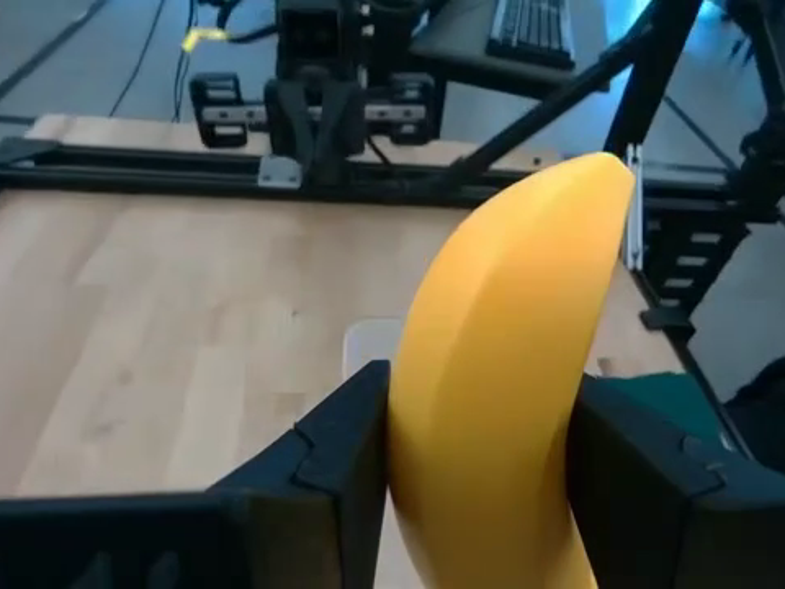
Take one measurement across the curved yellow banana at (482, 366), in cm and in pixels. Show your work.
Physical size ≈ 2.8 cm
Edge pixels: (396, 358), (579, 376)
Size in the image = √((579 − 396)² + (376 − 358)²) = 184 px
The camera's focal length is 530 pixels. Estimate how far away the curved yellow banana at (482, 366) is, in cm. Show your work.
Depth = focal length × physical size / size in the image = 530 × 2.8 / 184 = 8.1 cm
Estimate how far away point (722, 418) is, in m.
0.479
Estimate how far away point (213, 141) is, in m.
0.418
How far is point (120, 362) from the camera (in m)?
0.442
